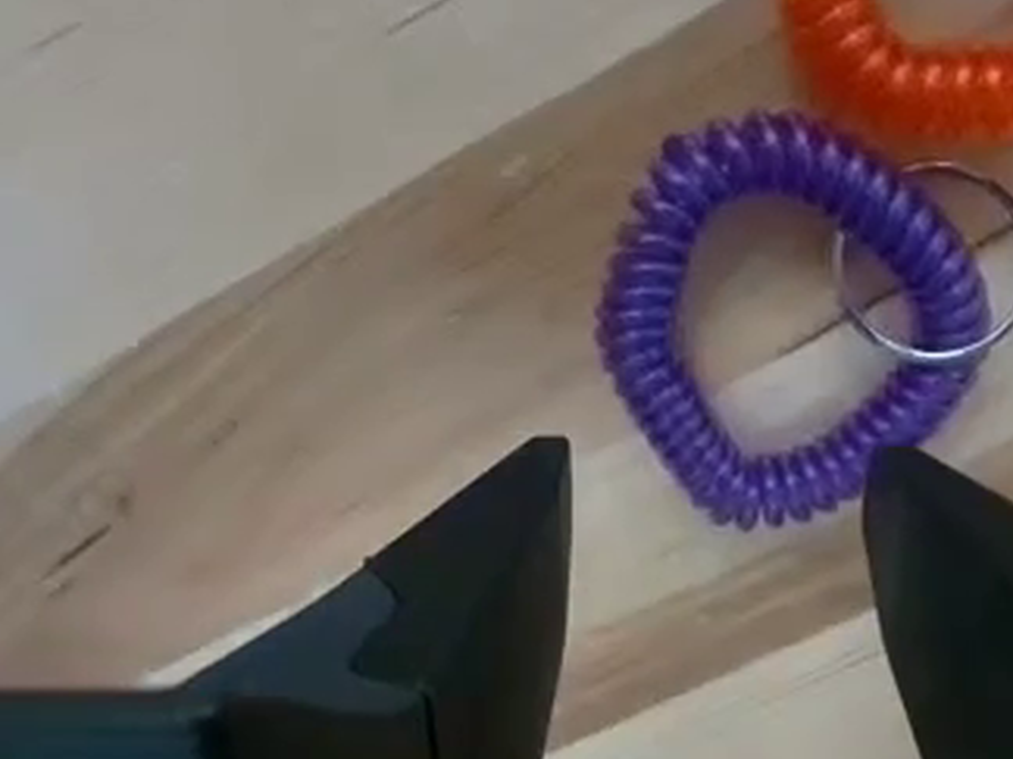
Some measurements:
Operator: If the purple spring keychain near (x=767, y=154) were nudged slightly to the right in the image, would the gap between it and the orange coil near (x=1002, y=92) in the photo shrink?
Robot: yes
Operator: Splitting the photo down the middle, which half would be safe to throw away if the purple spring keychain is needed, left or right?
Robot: left
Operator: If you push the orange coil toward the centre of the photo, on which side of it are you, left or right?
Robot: right
